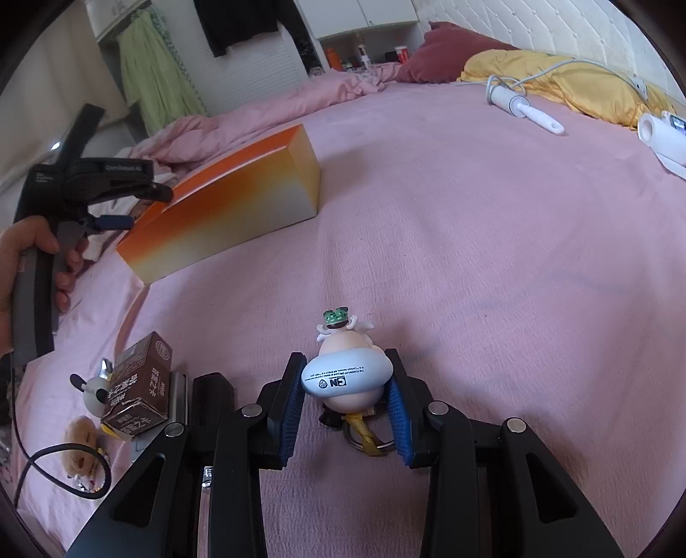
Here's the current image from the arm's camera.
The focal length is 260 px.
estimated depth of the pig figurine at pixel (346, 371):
8.6 centimetres
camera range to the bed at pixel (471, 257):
12.6 centimetres
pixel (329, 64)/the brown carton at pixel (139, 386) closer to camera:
the brown carton at pixel (139, 386)
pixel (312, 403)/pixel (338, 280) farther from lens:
pixel (338, 280)
